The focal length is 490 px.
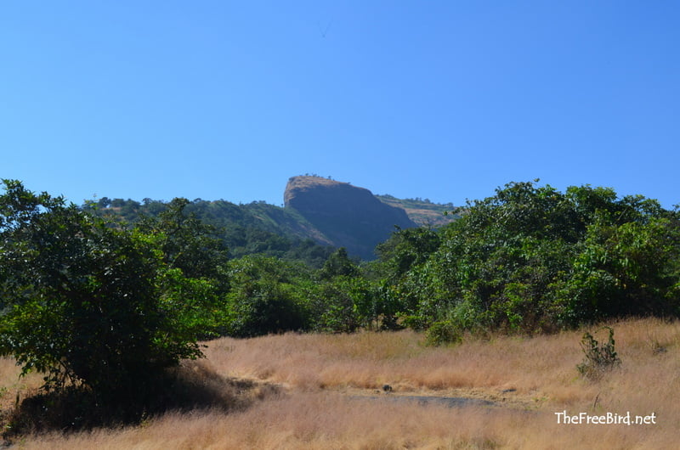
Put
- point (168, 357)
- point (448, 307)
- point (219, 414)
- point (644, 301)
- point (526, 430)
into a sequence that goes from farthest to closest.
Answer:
point (448, 307)
point (644, 301)
point (168, 357)
point (219, 414)
point (526, 430)

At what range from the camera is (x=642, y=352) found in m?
9.64

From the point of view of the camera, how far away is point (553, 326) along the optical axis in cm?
1317

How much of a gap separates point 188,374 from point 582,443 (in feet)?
25.0

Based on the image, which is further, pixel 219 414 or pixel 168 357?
pixel 168 357

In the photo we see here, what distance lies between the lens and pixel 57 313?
850 centimetres

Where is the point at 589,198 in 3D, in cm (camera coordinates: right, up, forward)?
(927, 99, 1834)

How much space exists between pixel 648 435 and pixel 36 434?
8599 millimetres

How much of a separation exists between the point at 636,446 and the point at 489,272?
1035 cm

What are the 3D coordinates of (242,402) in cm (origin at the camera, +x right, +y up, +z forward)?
(-180, -330, 916)

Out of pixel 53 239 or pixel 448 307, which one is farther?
pixel 448 307

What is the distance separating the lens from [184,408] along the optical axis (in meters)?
8.68

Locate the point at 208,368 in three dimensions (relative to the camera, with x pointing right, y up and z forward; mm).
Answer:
(-3036, -3330, 11414)

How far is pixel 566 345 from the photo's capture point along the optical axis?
1076cm

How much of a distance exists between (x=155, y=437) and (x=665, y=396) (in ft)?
23.6

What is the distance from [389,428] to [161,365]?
5.18m

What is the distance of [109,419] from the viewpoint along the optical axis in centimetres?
827

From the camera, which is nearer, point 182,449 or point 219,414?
point 182,449

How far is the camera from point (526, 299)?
1381cm

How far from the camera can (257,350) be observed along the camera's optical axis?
14.5 metres

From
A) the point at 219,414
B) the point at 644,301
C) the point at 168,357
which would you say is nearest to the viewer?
the point at 219,414

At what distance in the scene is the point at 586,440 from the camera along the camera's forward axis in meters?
5.55

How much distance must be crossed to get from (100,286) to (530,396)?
772 cm
